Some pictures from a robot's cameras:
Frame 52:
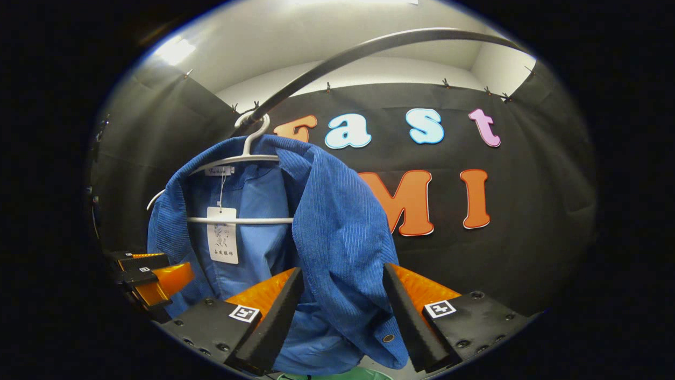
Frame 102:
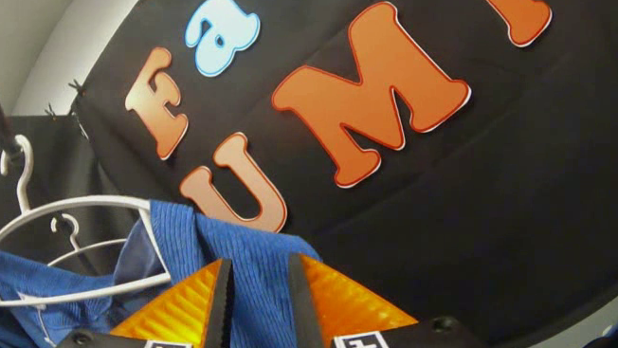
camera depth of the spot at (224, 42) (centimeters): 70.8
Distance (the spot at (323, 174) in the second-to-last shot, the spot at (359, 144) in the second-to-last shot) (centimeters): 68.8
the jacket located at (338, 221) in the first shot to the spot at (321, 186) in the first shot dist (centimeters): 4.0
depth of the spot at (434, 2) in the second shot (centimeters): 52.8
